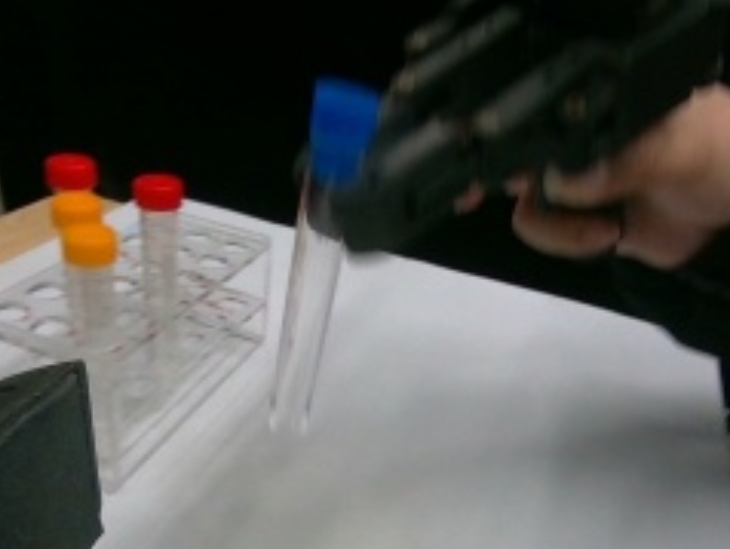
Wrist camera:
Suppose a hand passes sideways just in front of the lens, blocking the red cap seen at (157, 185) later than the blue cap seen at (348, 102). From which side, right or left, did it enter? Right.
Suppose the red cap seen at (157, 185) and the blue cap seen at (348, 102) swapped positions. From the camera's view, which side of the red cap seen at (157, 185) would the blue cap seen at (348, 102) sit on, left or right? Left.
